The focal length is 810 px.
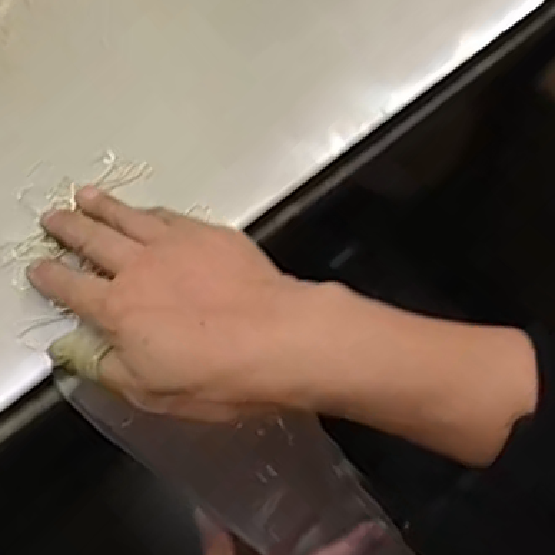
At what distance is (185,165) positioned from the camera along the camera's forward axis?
1.434 ft

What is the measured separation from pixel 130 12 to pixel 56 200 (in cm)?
13.2

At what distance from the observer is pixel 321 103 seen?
447 millimetres

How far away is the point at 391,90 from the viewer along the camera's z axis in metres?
0.45

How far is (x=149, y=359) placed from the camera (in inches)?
13.46

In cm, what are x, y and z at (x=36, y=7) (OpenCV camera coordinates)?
(-15.1, -16.9, 48.9)

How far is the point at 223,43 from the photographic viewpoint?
0.47 meters

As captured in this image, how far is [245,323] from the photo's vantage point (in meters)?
0.34

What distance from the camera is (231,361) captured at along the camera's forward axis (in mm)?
332

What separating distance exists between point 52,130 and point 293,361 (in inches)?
8.70

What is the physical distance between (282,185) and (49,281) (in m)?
0.13

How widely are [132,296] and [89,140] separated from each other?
0.14 meters

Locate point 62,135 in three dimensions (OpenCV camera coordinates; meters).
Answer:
(-0.123, -0.082, 0.456)

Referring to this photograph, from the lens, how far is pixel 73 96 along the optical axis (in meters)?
0.47

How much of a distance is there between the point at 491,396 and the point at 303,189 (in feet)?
0.52

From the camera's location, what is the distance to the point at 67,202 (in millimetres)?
432

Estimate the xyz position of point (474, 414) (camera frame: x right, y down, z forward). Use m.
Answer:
(0.079, 0.053, 0.334)
